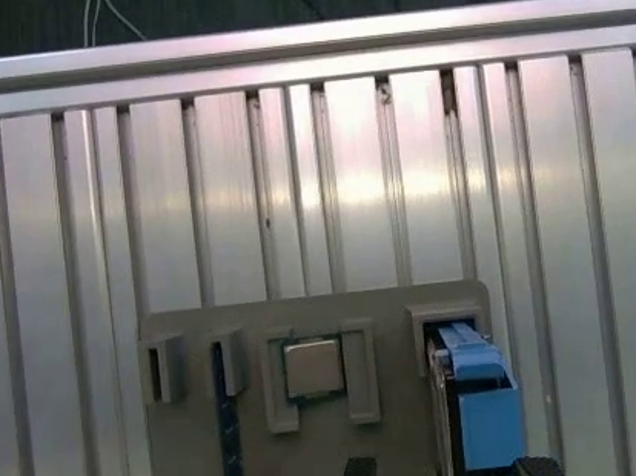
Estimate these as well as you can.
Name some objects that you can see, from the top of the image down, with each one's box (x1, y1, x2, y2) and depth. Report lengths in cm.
1. blue plastic part: [439, 322, 524, 471], 20.9 cm
2. silver metal square: [283, 339, 344, 399], 35.1 cm

